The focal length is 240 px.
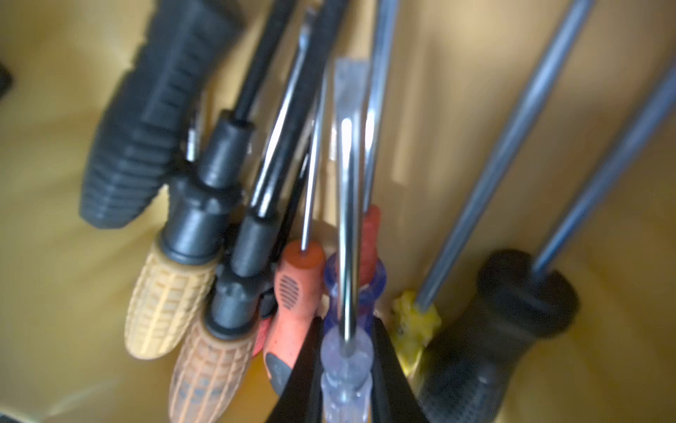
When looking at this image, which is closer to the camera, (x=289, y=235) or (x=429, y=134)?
(x=429, y=134)

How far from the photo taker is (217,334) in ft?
0.286

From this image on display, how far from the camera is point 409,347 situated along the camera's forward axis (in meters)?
0.095

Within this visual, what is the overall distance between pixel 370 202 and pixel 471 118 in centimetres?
3.7

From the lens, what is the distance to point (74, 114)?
6.9 centimetres

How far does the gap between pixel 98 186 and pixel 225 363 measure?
0.069 metres

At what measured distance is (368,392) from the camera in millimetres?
72

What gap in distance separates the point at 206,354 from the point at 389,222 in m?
0.082

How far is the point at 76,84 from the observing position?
6.7cm

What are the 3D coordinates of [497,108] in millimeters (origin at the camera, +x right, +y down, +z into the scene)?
(43, -24, 62)

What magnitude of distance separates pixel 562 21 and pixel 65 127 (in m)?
0.131

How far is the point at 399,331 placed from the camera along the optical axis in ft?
0.321

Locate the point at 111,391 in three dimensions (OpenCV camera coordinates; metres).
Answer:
(-0.091, 0.070, 0.096)

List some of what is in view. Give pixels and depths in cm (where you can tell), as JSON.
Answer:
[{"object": "black handle", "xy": [504, 330]}, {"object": "screwdriver", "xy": [347, 351], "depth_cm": 7.2}, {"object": "orange handle", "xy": [296, 293], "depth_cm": 8.8}]

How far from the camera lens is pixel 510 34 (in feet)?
0.178

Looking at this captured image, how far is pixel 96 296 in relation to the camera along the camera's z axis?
0.312 feet
